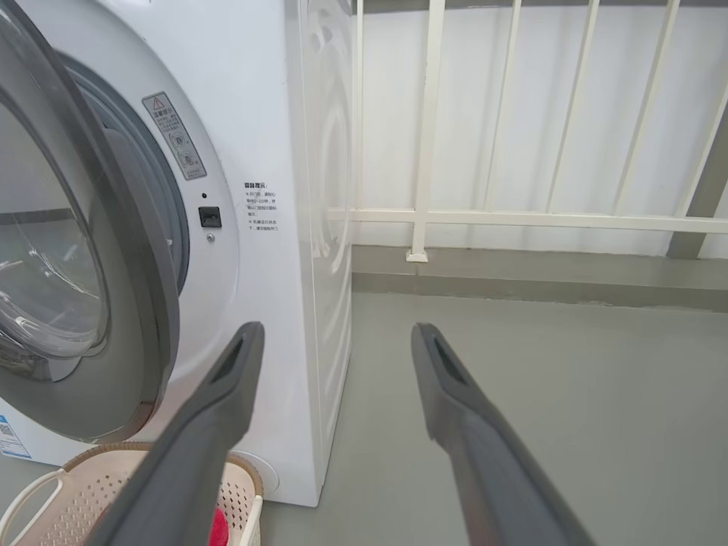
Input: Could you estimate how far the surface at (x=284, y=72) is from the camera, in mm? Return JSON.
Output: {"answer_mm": 312}
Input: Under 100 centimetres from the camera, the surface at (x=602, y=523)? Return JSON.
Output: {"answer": true}
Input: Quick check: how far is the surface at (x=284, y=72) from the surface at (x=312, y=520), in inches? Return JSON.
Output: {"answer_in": 23.3}
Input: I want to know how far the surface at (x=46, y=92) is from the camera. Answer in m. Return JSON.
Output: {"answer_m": 0.211}
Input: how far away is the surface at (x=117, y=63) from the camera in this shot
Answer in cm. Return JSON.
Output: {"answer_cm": 32.9}
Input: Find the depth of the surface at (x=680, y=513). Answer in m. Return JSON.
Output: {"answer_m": 0.569}
